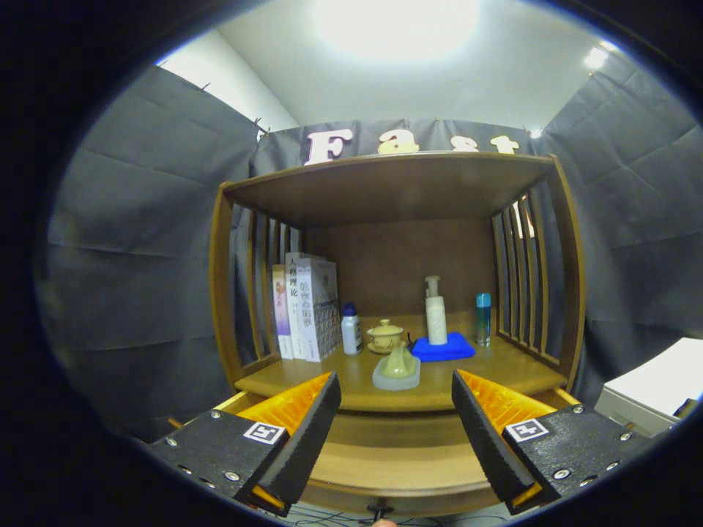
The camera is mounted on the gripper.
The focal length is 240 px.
i need the depth for pixel (299, 204)
Tell me briefly.

The z-distance from the camera to pixel (299, 204) is 46 cm.

Is pixel (390, 236) nearer to the point the photo was taken from than pixel (357, 96)?

yes

depth from camera for pixel (475, 228)
Tell me briefly.

The camera's distance to pixel (475, 228) comes out to 58 cm.

Distance of pixel (296, 112) from the lens? Tell me briefly.

Measured from the camera, pixel (296, 112) is 248 cm away.

Is it pixel (243, 230) or pixel (277, 288) that's closer to the camera? Answer in a sentence.

From the camera's viewpoint, the closer of pixel (243, 230) and pixel (277, 288) is pixel (277, 288).

Calculate the distance from pixel (299, 204) to pixel (357, 96). Answer in a sentence.

The vector from pixel (299, 204) to pixel (357, 96) has a length of 275 cm.

